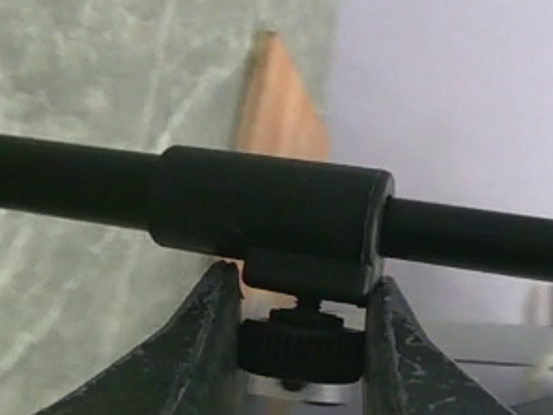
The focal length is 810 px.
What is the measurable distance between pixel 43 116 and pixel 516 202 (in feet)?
1.839

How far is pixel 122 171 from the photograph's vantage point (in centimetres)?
14.3

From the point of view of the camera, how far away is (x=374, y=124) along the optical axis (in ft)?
2.651

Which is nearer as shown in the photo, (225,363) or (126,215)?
(225,363)

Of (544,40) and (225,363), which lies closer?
(225,363)

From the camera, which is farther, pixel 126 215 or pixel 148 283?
pixel 148 283

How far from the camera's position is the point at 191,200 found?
5.33 inches

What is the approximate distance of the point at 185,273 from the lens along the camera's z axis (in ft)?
1.601

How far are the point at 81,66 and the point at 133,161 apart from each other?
21.2cm

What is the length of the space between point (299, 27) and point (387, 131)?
186 mm

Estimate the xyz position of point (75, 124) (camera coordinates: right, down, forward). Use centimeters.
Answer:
(-8.3, -3.5, 34.3)

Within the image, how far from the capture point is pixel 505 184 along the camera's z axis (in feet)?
2.552

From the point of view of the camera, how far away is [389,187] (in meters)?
0.137

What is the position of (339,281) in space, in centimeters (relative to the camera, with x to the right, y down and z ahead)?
(1.0, 1.2, 12.8)

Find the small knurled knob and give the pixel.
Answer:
(303,343)

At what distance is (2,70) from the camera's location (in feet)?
0.959

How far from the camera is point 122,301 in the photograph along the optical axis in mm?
411

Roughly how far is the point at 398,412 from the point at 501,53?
2.437 ft
